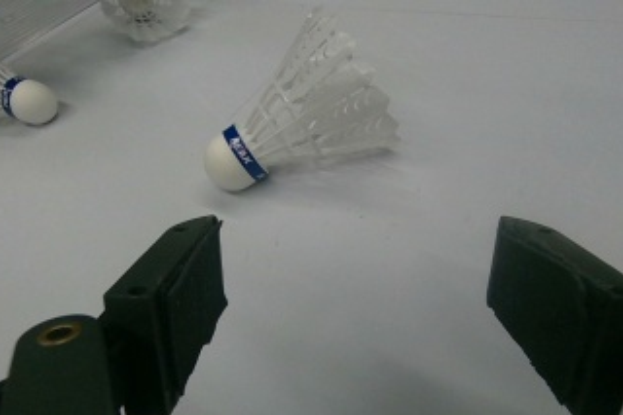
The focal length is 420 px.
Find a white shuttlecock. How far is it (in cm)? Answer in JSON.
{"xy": [148, 20], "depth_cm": 31.5}
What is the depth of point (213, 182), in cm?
19.9
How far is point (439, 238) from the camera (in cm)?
15.7
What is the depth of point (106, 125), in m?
0.25
